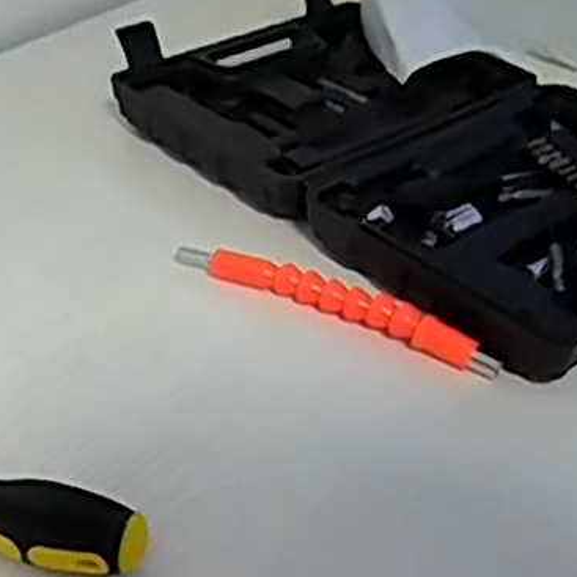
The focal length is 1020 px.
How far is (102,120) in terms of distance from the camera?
660mm

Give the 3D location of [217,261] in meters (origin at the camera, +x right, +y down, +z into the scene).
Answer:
(-0.035, -0.013, 0.516)

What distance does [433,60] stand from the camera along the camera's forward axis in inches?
26.49

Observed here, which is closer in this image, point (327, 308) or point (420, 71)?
point (327, 308)

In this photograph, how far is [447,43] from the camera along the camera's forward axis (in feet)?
2.26

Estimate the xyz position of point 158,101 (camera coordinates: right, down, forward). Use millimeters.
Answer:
(-76, -107, 605)

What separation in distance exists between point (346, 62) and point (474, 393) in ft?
1.07

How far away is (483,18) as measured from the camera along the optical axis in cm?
82.0

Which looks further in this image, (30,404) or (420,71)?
(420,71)

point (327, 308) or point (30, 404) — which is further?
point (327, 308)

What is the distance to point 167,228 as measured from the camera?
1.869ft

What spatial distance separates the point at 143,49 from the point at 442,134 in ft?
0.63

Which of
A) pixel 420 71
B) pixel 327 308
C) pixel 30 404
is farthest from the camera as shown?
pixel 420 71

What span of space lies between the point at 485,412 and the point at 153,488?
15.1 cm

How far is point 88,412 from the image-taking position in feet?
1.43

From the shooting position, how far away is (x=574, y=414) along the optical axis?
17.56 inches

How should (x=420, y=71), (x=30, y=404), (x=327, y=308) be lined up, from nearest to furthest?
(x=30, y=404), (x=327, y=308), (x=420, y=71)

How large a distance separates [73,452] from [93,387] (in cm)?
4.4

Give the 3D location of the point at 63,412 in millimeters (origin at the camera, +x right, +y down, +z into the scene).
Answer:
(-97, 53, 436)

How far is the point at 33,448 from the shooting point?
41.5 cm

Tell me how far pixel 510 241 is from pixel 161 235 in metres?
0.18

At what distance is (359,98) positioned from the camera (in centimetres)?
66.6

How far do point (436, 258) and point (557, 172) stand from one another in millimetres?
110
